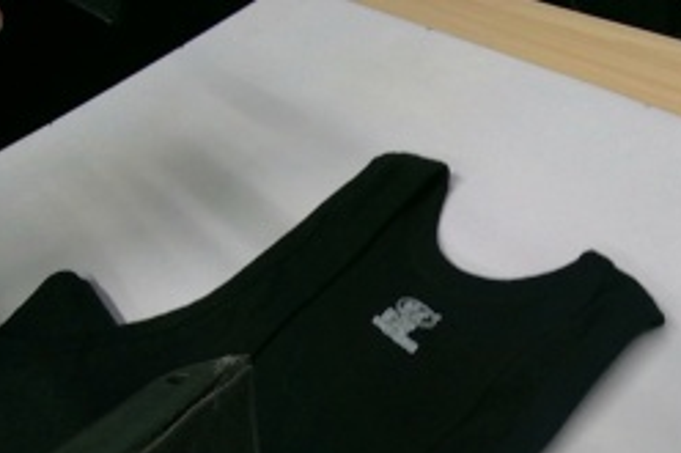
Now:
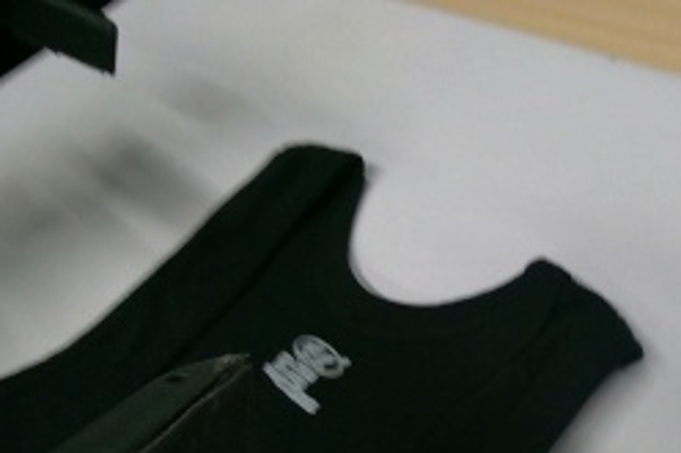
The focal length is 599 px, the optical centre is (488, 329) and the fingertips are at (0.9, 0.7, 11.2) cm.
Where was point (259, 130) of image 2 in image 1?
[357, 141]
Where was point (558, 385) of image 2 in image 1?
[602, 339]
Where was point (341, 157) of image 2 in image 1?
[431, 165]
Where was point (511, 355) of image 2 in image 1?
[567, 317]
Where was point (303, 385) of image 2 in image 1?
[405, 332]
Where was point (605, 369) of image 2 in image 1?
[636, 329]
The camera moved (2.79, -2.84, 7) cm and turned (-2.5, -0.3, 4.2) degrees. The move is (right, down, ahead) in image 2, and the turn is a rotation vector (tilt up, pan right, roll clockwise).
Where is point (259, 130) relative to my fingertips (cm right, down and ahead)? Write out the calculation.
Match in image 1: (357, 141)
Lens distortion: small
Corrected for the turn = (357, 141) rotated by (2.5, 0.3, -4.2) degrees = (344, 122)
Shift in x = 344 - 259 = 85 px
Pixels from centre = 344 - 488 = -144 px
Depth = (focal length * move right - pixels from centre * move ahead) / shift = (599 * 2.79 - (-144) * 7) / 85 = (1671.21 - (-1008)) / 85 = 2679.21 / 85 = 31.5 cm
Right of the camera = (x - centre x) * depth / focal length = (259 - 488) * 31.5 / 599 = -12.0 cm
Down from the camera = (y - centre y) * depth / focal length = (130 - 329) * 31.5 / 599 = -10.5 cm
Offset = (right, down, depth) - fingertips = (-12.0, -10.5, 31.5) - (0.9, 0.7, 11.2) = (-12.9, -11.2, 20.3) cm
Between the fingers? no
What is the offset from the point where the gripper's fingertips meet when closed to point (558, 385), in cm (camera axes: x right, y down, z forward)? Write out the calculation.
Match in image 1: (602, 339)
Lens distortion: small
Corrected for the turn = (602, 339) rotated by (2.5, 0.3, -4.2) degrees = (605, 304)
Shift in y = 304 - 385 = -81 px
Pixels from centre = 304 - 329 = -25 px
Depth = (focal length * move down - pixels from centre * move ahead) / shift = (599 * (-2.84) - (-25) * 7) / (-81) = (-1701.16 - (-175)) / (-81) = -1526.16 / (-81) = 18.8 cm
Right of the camera = (x - centre x) * depth / focal length = (558 - 488) * 18.8 / 599 = 2.2 cm
Down from the camera = (y - centre y) * depth / focal length = (385 - 329) * 18.8 / 599 = 1.8 cm
Offset = (right, down, depth) - fingertips = (2.2, 1.8, 18.8) - (0.9, 0.7, 11.2) = (1.3, 1.1, 7.6) cm
Between the fingers? no
